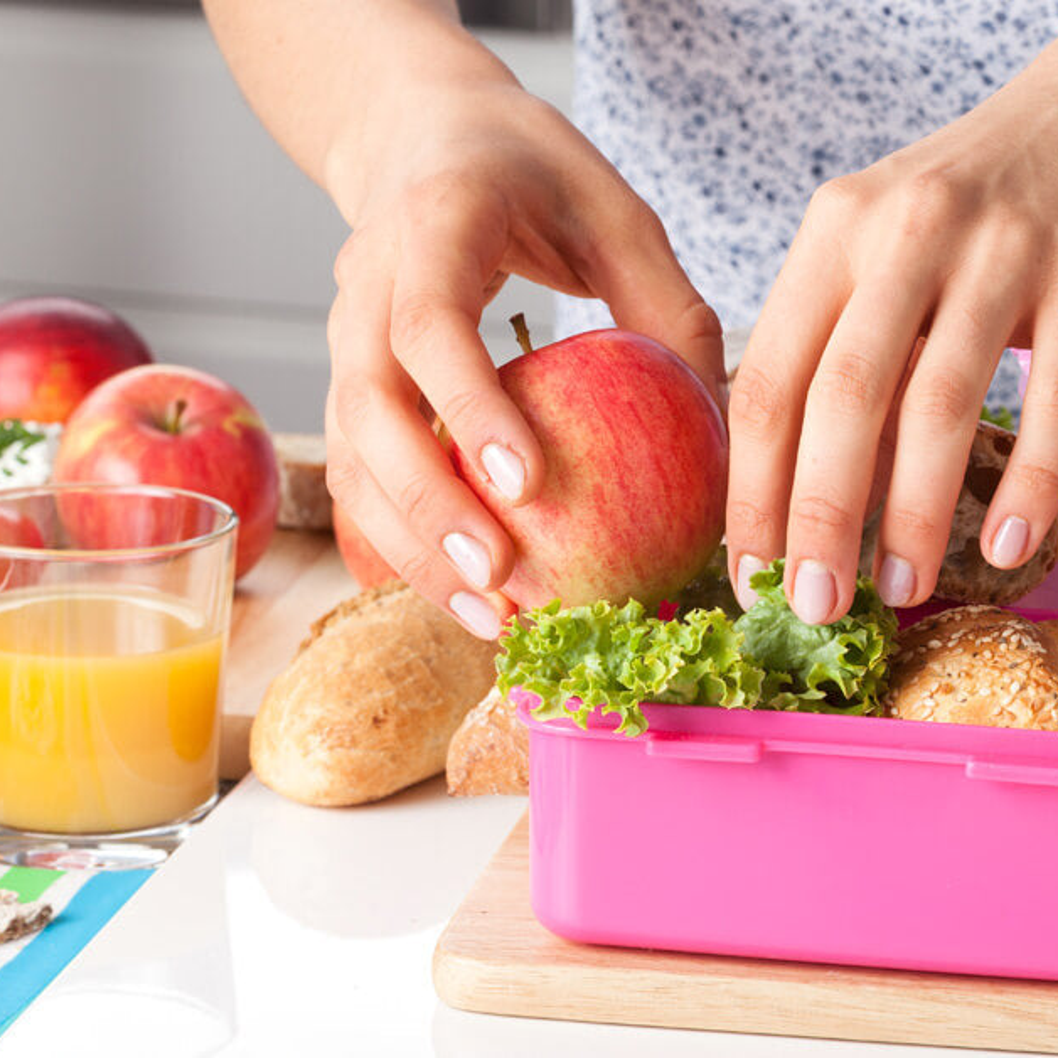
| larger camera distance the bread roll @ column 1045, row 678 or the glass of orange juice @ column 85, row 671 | the glass of orange juice |
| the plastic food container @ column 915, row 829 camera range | 28.9 inches |
